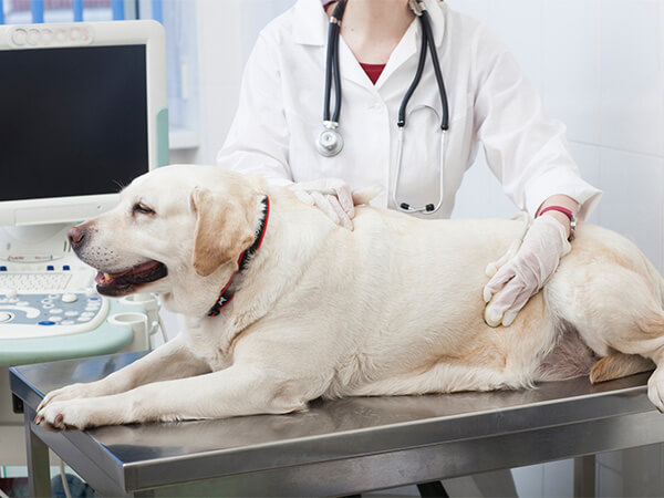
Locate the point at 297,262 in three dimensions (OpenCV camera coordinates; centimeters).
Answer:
(-5, 2, 116)

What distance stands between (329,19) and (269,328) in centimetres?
89

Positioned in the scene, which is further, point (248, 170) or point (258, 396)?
point (248, 170)

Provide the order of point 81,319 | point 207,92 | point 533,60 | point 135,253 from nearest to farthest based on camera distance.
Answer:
point 135,253, point 81,319, point 533,60, point 207,92

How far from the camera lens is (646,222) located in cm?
177

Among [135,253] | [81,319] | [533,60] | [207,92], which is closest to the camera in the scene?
[135,253]

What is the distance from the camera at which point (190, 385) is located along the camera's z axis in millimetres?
1121

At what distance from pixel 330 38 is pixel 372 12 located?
0.11m

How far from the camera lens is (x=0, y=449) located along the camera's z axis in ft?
5.93

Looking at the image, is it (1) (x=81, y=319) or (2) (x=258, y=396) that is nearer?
(2) (x=258, y=396)

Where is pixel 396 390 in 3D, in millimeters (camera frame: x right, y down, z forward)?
(99, 216, 1245)

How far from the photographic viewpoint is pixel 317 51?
69.7 inches

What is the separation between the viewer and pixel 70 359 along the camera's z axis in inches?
60.5

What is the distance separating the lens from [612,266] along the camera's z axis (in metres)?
1.27

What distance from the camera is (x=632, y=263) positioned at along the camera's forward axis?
51.3 inches

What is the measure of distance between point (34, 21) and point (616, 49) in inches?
98.2

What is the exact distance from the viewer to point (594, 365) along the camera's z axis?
1308 mm

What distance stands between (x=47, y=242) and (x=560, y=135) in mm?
1213

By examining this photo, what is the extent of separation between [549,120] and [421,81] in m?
0.28

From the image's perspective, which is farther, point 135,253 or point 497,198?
point 497,198

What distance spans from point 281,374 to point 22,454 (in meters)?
0.96

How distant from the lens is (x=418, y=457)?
1.15 meters

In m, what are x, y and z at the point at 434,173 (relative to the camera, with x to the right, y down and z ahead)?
(0.22, -0.16, 1.75)
